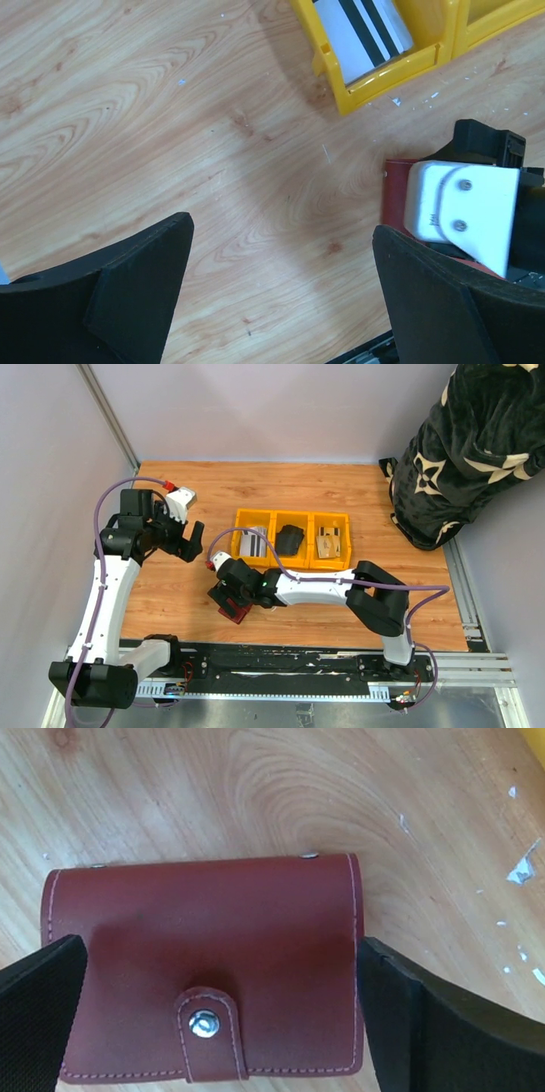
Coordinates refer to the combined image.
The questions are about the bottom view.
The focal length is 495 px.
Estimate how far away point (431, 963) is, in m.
0.184
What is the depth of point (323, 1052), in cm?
16.2
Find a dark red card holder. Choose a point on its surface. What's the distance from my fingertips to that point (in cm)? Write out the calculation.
Where the fingertips would meet: pixel (220, 948), depth ≈ 14.9 cm
Dark red card holder: pixel (205, 944), depth ≈ 16.0 cm
Ahead = object depth − fingertip depth = 16.0 − 14.9 = 1.1 cm
Right of the fingertips ≈ -0.5 cm
Down from the fingertips ≈ 0.0 cm
Straight-line distance = √(ahead² + right² + down²) = √(1.1² + (-0.5)² + 0.0²) = 1.2 cm
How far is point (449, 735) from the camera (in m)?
0.172
